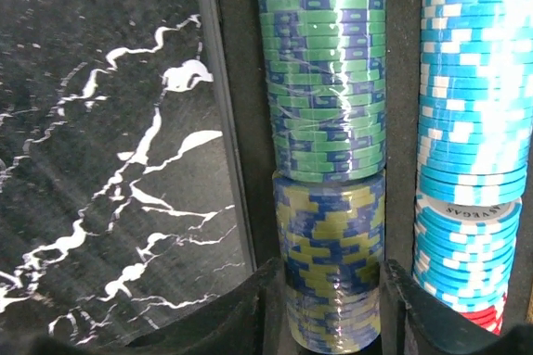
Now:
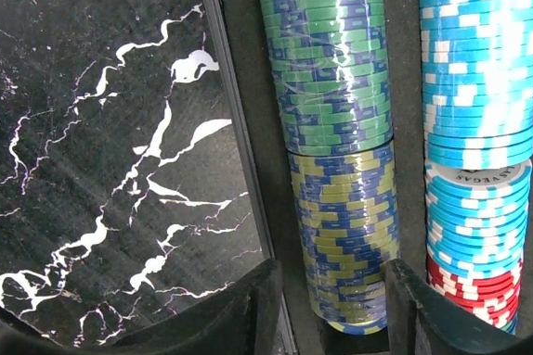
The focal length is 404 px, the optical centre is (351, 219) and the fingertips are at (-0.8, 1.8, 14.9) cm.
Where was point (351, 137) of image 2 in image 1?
[344, 166]
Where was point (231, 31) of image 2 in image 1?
[228, 48]
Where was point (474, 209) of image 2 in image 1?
[462, 243]
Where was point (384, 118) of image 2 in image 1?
[379, 147]
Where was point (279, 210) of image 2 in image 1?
[264, 231]
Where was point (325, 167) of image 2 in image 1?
[318, 202]
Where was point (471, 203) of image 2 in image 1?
[459, 237]
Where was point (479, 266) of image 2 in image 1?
[463, 300]
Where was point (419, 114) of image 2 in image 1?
[413, 145]
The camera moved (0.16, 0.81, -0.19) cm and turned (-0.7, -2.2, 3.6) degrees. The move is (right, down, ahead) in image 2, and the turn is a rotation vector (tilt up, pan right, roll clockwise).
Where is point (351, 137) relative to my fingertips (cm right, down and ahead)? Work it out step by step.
Match in image 1: (344, 166)
Lens distortion: small
With the camera's turn undone = (344, 166) rotated by (0.7, 2.2, -3.6) degrees = (356, 161)
Parallax in y = 161 − 137 = 24 px
Pixels from centre = 161 − 219 = -58 px
Depth = (focal length × move down − pixels from centre × move ahead) ÷ parallax = (404 × 0.81 − (-58) × (-0.19)) ÷ 24 = (327.24 − 11.02) ÷ 24 = 316.22 ÷ 24 = 13.2 cm
Right of the camera = (x − centre x) × depth ÷ focal length = (351 − 351) × 13.2 ÷ 404 = 0.0 cm
Down from the camera = (y − centre y) × depth ÷ focal length = (137 − 219) × 13.2 ÷ 404 = -2.7 cm
From the fingertips = (right, down, depth) − fingertips = (0.0, -2.7, 13.2) − (-0.8, 1.8, 14.9) = (0.8, -4.5, -1.7) cm
Would closing now pinch that exact spot? no
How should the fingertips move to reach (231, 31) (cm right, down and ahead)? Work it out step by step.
Match in image 1: (228, 48)
Lens distortion: small
With the camera's turn undone = (228, 48) rotated by (0.7, 2.2, -3.6) degrees = (234, 52)
Parallax in y = 52 − 31 = 21 px
Pixels from centre = 52 − 219 = -167 px
Depth = (focal length × move down − pixels from centre × move ahead) ÷ parallax = (404 × 0.81 − (-167) × (-0.19)) ÷ 21 = (327.24 − 31.73) ÷ 21 = 295.51 ÷ 21 = 14.1 cm
Right of the camera = (x − centre x) × depth ÷ focal length = (231 − 351) × 14.1 ÷ 404 = -4.2 cm
Down from the camera = (y − centre y) × depth ÷ focal length = (31 − 219) × 14.1 ÷ 404 = -6.6 cm
From the fingertips = (right, down, depth) − fingertips = (-4.2, -6.6, 14.1) − (-0.8, 1.8, 14.9) = (-3.4, -8.4, -0.8) cm
Would closing now pinch that exact spot? no
